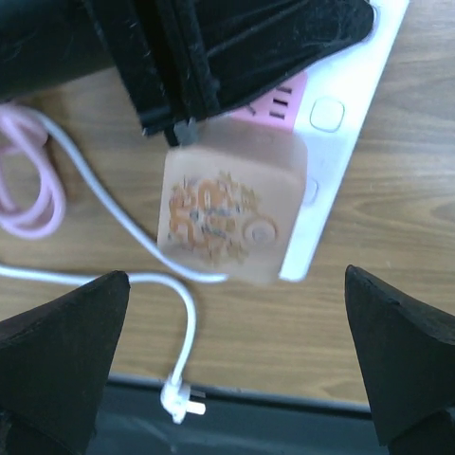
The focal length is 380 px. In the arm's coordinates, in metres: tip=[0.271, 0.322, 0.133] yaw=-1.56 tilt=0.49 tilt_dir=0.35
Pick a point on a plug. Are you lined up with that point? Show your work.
Plug: pixel (175, 393)
Going straight down, the gripper lands at: (243, 256)
Offset right in the picture: about -0.080 m
Offset up in the picture: about -0.188 m
Picture right, in the arm's axes = (cos(yaw), sin(yaw)) = (cos(-1.56), sin(-1.56)) = (0.011, -1.000)
Picture up, in the arm's axes = (-sin(yaw), cos(yaw)) = (1.000, 0.011)
Move = offset right * picture right + offset up * picture up = -0.080 * (0.011, -1.000) + (-0.188) * (1.000, 0.011) = (-0.189, 0.078) m
New position = tip + move = (0.271, 0.322) + (-0.189, 0.078) = (0.082, 0.400) m
Distance to move = sqrt((-0.189)^2 + 0.078^2) = 0.204 m
Lined up (within 0.02 m)? 0.204 >= 0.02, so no
